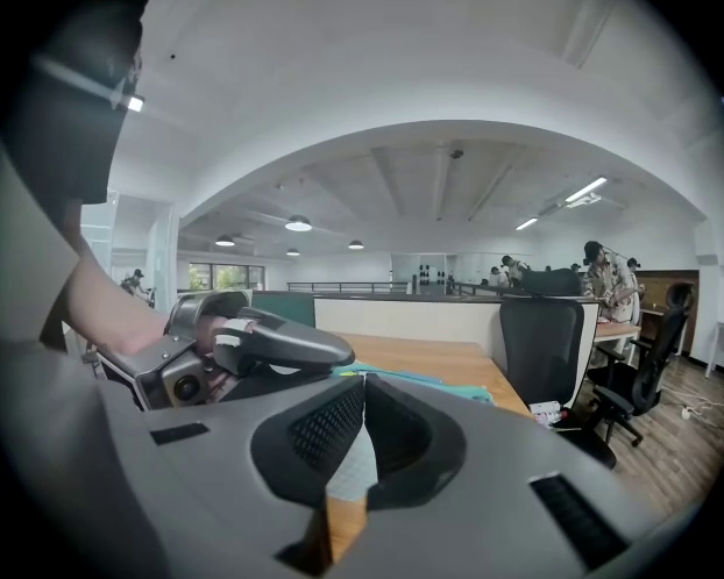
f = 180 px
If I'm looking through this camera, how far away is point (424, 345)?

0.81 m

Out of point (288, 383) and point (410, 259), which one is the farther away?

point (410, 259)

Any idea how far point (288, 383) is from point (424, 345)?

0.80 m

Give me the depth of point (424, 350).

0.76 m

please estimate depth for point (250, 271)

5.46 m

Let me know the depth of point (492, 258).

4.93 m

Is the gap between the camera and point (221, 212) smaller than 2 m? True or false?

false

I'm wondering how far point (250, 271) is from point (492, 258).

8.18 m

